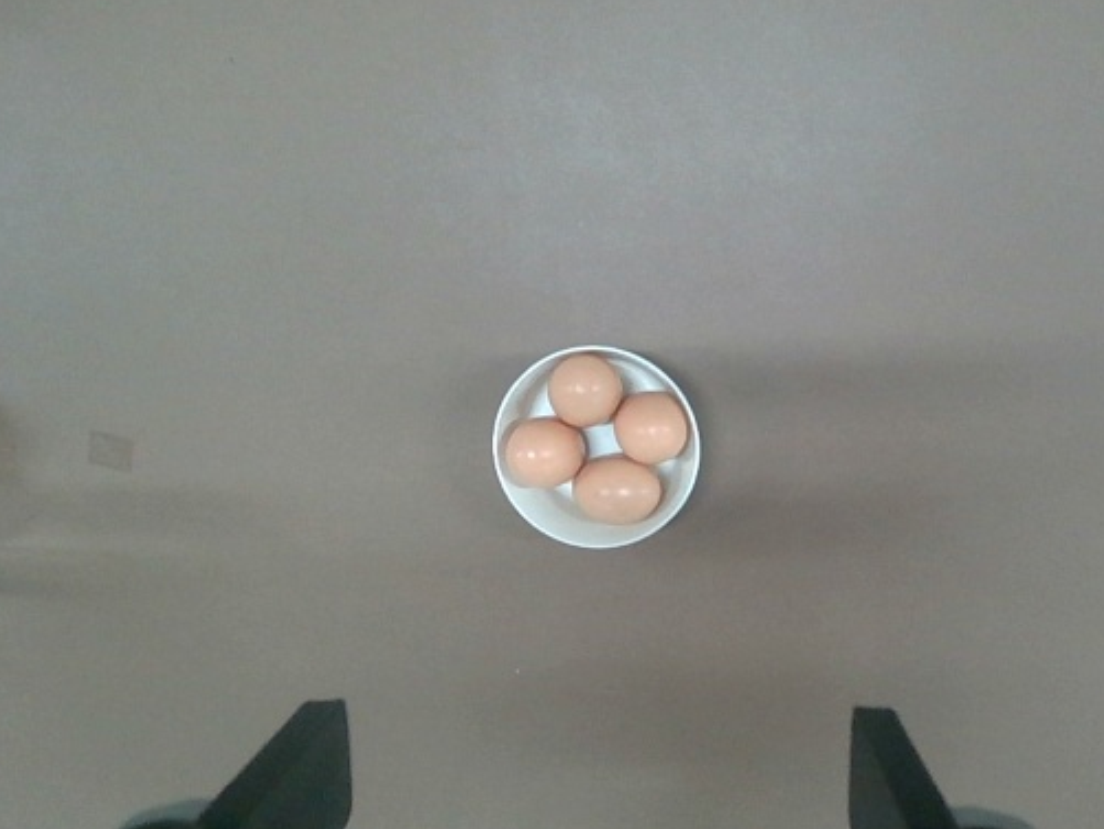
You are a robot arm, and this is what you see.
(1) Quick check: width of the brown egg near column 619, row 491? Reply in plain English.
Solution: Close to 51 mm.
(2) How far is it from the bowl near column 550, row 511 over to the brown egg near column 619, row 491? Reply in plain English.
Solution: Estimated: 48 mm.
